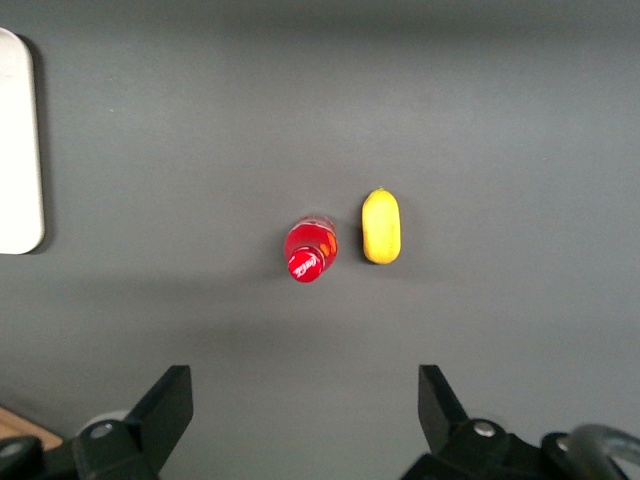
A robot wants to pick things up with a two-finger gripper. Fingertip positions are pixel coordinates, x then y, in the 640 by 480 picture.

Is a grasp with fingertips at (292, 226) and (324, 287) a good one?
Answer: Yes

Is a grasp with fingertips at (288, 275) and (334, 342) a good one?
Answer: No

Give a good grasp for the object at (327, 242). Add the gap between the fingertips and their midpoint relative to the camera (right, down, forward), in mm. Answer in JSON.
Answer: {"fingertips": [[282, 243], [337, 257]], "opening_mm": 49, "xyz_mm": [-13, 9, 330]}

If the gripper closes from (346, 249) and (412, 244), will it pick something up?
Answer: No

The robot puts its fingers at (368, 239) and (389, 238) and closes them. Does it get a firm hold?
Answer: No

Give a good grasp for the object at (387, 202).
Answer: [[356, 239], [401, 238]]

